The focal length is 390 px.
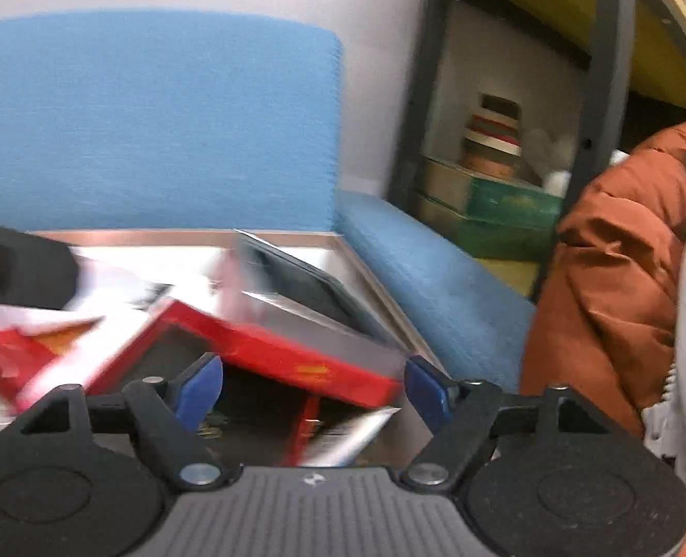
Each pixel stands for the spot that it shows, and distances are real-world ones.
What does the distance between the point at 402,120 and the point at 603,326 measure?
0.408 metres

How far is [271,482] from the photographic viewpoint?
0.055m

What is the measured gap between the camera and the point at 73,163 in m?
0.261

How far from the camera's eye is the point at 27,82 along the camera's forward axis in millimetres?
228

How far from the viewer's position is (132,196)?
286mm

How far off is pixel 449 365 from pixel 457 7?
484mm

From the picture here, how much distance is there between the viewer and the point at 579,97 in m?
0.561

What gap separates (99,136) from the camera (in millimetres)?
267

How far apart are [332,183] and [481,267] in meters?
0.159

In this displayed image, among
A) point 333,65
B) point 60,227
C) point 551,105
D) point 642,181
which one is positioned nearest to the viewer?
point 642,181

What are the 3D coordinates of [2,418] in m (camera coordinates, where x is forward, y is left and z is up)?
(0.112, 0.148, -0.063)

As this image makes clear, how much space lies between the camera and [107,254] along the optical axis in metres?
0.261

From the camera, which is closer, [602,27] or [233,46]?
[602,27]

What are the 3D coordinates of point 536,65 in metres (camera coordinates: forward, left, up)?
(0.505, -0.320, 0.343)

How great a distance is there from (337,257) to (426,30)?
332 mm

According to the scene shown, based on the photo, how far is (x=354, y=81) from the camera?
1.455 feet

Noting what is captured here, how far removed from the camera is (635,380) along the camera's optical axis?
4.51 inches

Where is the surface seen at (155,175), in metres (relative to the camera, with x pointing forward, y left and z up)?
(0.293, 0.157, 0.087)

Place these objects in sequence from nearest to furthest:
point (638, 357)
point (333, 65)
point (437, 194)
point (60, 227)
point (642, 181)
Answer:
point (638, 357) < point (642, 181) < point (60, 227) < point (333, 65) < point (437, 194)

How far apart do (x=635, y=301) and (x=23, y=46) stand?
0.485m

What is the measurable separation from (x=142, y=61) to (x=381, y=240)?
0.266 m

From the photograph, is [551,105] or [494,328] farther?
[551,105]

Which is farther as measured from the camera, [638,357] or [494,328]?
[494,328]
